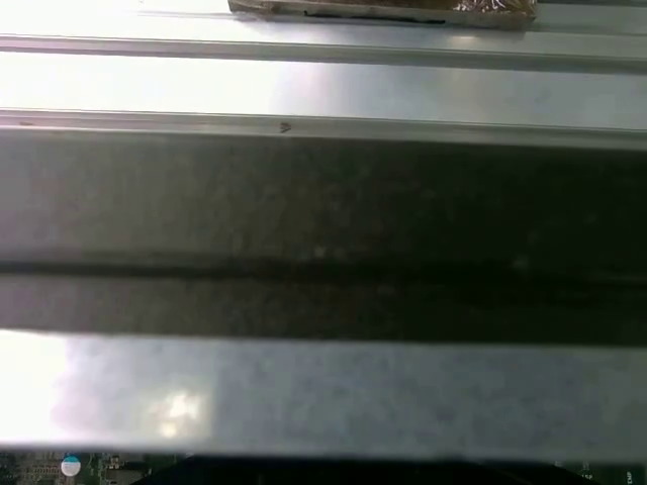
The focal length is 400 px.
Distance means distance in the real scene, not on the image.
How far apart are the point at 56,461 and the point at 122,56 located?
0.639 feet

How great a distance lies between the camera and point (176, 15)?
0.213 m

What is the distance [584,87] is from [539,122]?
0.033m

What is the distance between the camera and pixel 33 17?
20.8cm

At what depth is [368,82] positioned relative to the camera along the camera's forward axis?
211mm

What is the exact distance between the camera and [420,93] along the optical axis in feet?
0.690

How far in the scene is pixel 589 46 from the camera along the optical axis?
0.698 feet

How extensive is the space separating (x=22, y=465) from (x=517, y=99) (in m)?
0.285

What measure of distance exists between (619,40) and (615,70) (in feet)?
0.054

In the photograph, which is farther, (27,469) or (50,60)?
(50,60)

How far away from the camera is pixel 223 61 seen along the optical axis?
0.210m

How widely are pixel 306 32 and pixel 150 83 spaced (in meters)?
0.086

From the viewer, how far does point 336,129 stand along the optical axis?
21.0 cm

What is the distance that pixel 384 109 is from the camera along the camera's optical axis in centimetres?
20.9

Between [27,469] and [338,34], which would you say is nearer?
[27,469]

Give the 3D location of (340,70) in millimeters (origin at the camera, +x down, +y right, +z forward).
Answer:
(-93, 10, 211)

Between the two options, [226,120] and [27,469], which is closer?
[27,469]

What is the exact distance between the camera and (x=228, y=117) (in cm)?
20.8

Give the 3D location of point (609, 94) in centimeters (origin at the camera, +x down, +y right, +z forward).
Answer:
(-8.1, 15.3, 21.1)

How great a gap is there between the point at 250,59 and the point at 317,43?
1.46 inches

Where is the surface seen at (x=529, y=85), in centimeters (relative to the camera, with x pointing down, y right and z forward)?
(-8.6, 11.1, 21.1)
